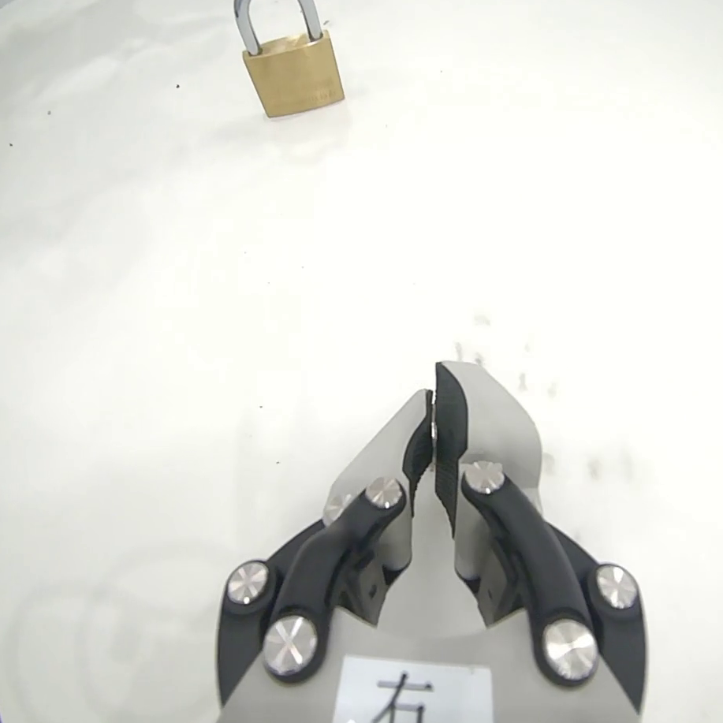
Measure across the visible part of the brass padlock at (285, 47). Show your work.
Real size ~ 4.5 cm
Edge pixels: (243, 58), (330, 37)
Apparent size = sqrt((330 - 243)**2 + (58 - 37)**2) = 89 px
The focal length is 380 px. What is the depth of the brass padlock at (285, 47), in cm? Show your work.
Distance from the camera = focal length * real size / apparent size = 380 * 4.5 / 89 = 19.2 cm
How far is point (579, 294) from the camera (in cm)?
16.2
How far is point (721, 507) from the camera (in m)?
0.133
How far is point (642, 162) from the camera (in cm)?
18.4
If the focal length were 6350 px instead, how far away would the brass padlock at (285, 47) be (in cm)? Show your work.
Distance from the camera = focal length * real size / apparent size = 6350 * 4.5 / 89 = 321.1 cm
